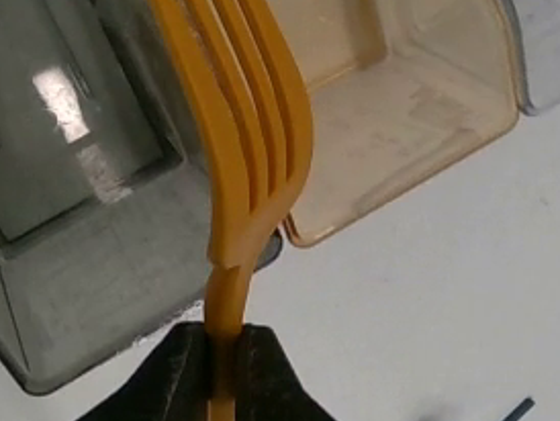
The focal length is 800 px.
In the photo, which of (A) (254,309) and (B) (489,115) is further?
(A) (254,309)

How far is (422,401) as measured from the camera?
38.1 cm

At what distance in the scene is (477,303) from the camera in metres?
0.368

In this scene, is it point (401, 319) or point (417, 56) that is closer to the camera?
point (417, 56)

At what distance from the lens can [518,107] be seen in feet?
0.777

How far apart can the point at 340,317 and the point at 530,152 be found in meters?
0.106

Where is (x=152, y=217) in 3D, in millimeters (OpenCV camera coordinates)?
(-40, 2, 252)

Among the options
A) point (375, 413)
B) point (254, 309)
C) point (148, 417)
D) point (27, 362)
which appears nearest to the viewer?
point (148, 417)

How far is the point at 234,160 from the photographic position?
119 millimetres

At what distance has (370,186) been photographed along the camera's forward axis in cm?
23.0

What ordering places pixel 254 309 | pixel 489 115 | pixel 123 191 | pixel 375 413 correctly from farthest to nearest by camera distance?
pixel 375 413 > pixel 254 309 > pixel 123 191 > pixel 489 115

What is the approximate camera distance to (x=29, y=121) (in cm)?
23.8

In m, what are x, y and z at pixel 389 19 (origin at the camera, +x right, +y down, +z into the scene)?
(0.037, -0.065, 0.278)

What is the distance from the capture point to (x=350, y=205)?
226 millimetres

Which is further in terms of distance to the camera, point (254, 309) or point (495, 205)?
point (495, 205)

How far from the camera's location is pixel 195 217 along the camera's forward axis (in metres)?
0.244

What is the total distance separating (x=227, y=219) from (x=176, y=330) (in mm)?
24

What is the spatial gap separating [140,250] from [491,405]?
24.3 centimetres

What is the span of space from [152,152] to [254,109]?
0.145 m

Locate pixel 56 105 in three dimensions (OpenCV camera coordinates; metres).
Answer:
(-0.067, -0.031, 0.239)

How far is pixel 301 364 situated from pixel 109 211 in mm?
117

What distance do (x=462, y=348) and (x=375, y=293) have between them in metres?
0.070

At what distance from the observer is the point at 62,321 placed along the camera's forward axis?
0.220 meters
